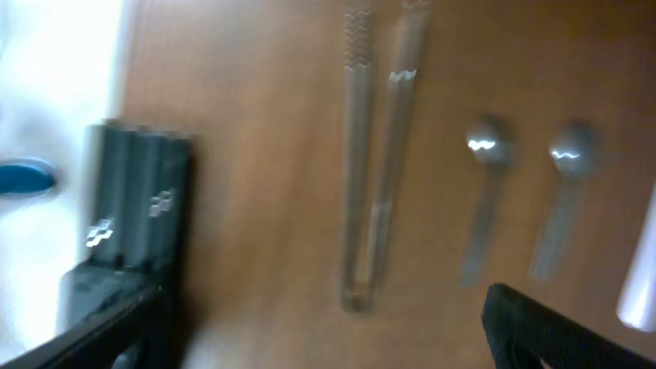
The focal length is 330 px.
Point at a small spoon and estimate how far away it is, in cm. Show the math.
Location: (572, 147)
Edge pixels: (553, 270), (576, 122)
Apparent span = sqrt((576 - 553)^2 + (270 - 122)^2) = 150 px
Actual span ≈ 12.1 cm
Depth = focal length * actual span / apparent span = 330 * 12.1 / 150 = 26.6 cm
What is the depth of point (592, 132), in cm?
25.8
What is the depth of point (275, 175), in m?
0.251
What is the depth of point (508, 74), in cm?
24.9
